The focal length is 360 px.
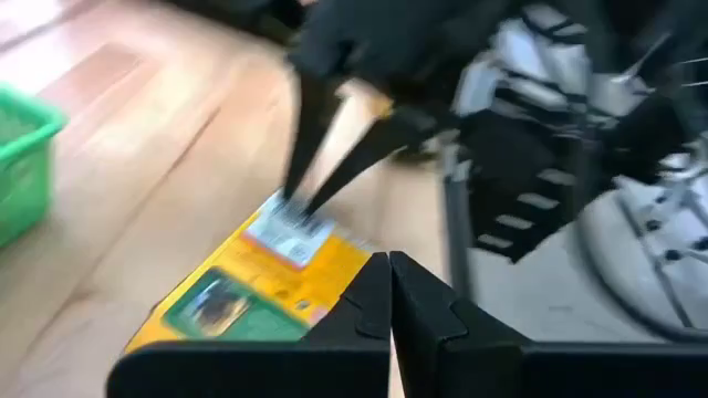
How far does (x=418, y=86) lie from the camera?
0.573 feet

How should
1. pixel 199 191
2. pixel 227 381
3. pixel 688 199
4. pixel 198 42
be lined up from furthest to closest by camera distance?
pixel 688 199 → pixel 198 42 → pixel 199 191 → pixel 227 381

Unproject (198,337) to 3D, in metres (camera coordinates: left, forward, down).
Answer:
(0.069, 0.156, 0.059)

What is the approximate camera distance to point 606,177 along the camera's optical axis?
1.381ft

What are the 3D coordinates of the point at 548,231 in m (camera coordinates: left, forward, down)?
(-0.250, 0.466, 0.038)

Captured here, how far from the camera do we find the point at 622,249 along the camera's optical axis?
174.5 cm

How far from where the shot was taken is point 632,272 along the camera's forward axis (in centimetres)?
165.6

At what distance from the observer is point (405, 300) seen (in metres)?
0.081

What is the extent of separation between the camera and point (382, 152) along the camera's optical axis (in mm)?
188

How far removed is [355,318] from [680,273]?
7.819 ft

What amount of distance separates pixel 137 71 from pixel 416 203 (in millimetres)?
224

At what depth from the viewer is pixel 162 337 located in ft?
0.498

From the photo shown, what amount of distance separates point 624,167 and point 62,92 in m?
0.528

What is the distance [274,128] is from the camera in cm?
26.6

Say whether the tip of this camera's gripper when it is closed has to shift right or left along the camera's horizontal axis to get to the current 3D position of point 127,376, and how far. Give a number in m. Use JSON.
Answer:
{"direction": "left", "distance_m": 0.033}

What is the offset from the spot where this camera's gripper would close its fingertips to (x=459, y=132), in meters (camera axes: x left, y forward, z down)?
(-0.042, 0.073, -0.055)

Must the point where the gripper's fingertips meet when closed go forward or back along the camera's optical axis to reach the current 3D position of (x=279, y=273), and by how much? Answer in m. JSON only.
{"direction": "forward", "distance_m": 0.079}

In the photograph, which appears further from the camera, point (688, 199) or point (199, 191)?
point (688, 199)

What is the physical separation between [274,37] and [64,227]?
247 mm

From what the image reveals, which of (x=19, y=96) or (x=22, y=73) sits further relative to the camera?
(x=22, y=73)

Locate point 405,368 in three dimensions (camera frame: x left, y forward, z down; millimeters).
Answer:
(-11, 83, 39)

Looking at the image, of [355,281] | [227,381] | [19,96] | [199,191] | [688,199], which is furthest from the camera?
[688,199]

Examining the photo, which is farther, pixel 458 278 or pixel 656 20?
pixel 458 278

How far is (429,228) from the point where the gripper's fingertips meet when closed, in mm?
149

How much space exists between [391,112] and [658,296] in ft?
6.646

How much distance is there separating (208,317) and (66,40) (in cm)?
23.5

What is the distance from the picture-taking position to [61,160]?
194 millimetres
